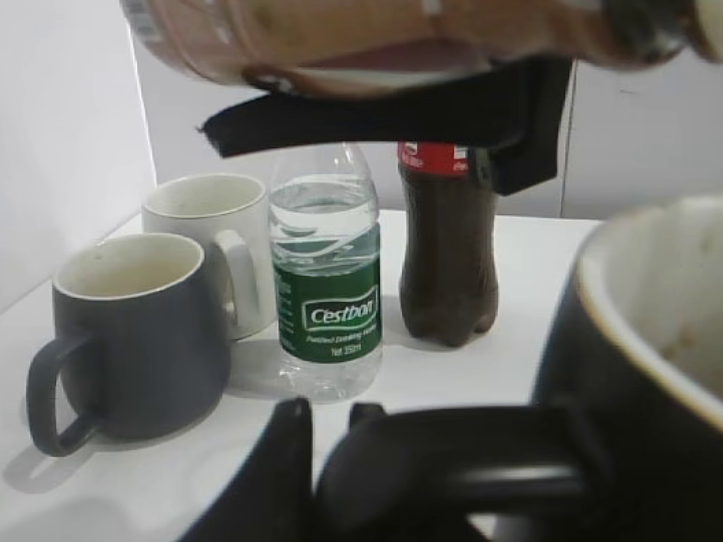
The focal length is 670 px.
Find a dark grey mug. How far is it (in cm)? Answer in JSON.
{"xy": [141, 340], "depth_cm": 32.7}
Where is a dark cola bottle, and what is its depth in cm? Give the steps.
Pixel: (449, 244)
Edge pixels: (406, 245), (492, 244)
Span in pixels = √((492 − 406)² + (245 − 244)²) = 86 px
Physical span ≈ 5.1 cm
Distance = focal length × physical span / span in pixels = 670 × 5.1 / 86 = 39.7 cm
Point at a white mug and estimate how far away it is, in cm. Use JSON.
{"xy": [205, 231], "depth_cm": 40.4}
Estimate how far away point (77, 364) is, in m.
0.33
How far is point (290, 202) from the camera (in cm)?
33.8
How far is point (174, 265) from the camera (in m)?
0.38
